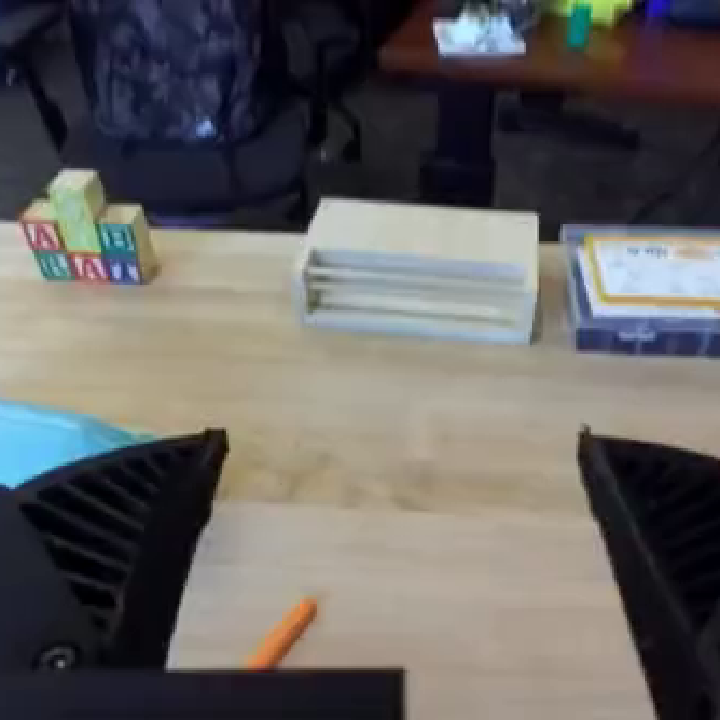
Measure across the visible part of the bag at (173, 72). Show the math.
Physical size ~ 36.3 cm
Endpoints: (91, 72), (257, 72)
Apparent size = 257 - 91 = 166 px
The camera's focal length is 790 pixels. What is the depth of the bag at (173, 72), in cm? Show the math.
Depth = focal length * physical size / apparent size = 790 * 36.3 / 166 = 172.8 cm
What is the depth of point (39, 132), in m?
2.857
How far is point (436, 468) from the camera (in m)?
0.511
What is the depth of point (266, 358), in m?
0.593
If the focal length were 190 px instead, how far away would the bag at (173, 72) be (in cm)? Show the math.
Depth = focal length * physical size / apparent size = 190 * 36.3 / 166 = 41.5 cm
